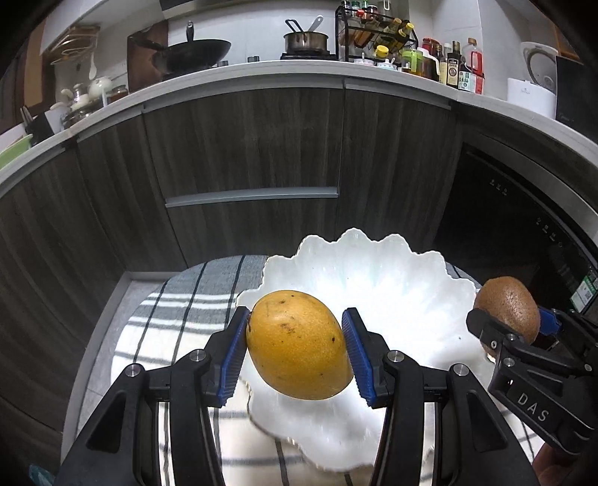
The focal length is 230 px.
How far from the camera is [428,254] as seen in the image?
0.27 m

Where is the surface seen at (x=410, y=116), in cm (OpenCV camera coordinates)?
(33.9, -40.8, 52.7)

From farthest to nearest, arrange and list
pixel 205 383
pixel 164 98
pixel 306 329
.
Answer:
pixel 164 98 > pixel 306 329 > pixel 205 383

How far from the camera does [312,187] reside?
695mm

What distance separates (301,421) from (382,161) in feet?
2.25

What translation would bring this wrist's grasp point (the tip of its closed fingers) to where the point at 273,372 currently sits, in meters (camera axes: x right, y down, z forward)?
(-0.010, 0.018, -0.037)

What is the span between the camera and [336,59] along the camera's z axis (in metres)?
0.56

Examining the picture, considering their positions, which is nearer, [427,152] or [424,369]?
[424,369]

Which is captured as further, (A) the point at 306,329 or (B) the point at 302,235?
(B) the point at 302,235

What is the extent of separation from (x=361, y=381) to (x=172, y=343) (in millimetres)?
268

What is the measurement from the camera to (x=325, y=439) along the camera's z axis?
155 millimetres

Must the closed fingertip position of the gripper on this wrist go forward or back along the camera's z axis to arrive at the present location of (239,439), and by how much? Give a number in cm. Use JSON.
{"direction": "forward", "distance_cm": 3.9}

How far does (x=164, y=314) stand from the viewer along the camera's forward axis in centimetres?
28.5

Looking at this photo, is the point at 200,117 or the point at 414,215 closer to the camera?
the point at 200,117

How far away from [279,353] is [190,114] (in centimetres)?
67.6

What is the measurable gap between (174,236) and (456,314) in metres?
0.88

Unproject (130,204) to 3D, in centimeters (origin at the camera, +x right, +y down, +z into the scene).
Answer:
(-61.5, -18.5, 67.5)

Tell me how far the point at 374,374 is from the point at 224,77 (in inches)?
25.71

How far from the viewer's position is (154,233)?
771 millimetres

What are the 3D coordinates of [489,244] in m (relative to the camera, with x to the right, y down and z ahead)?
(0.547, -0.028, 0.481)

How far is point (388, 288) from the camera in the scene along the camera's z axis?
0.964 feet

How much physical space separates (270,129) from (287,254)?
454 millimetres

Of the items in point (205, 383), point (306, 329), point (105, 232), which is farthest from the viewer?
point (105, 232)

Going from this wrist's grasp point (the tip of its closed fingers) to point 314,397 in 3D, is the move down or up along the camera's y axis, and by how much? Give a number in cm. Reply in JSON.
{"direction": "down", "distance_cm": 3.7}

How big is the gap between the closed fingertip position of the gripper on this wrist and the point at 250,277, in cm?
22.6

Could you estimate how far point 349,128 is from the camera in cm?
56.4

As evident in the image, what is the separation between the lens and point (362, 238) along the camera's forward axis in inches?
12.05
